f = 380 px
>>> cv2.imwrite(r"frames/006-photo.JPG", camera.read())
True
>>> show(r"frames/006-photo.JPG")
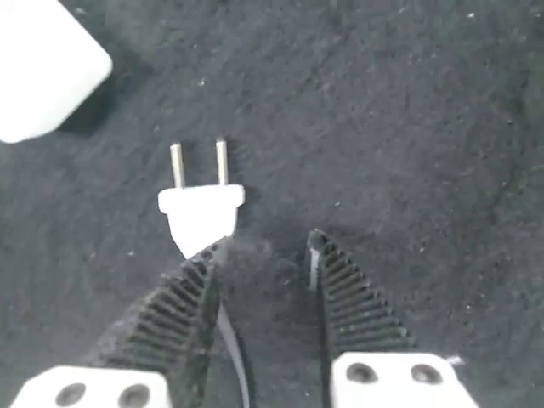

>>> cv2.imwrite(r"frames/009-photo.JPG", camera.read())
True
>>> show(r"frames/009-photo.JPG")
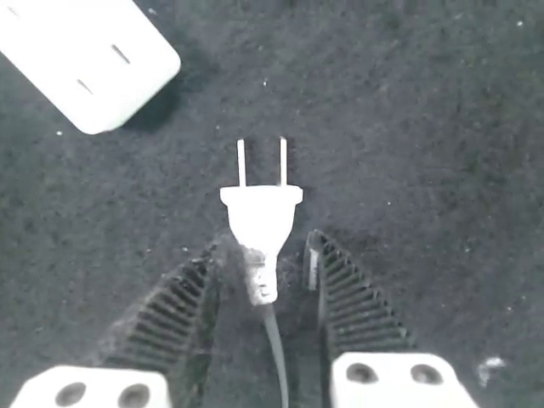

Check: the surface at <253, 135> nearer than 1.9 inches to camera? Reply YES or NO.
NO
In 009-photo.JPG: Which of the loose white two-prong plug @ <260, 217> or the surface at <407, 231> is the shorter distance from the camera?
loose white two-prong plug @ <260, 217>
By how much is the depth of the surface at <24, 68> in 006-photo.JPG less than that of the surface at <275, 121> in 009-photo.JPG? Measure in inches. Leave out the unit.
1.1
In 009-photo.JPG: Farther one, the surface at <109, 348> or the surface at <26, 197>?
surface at <26, 197>
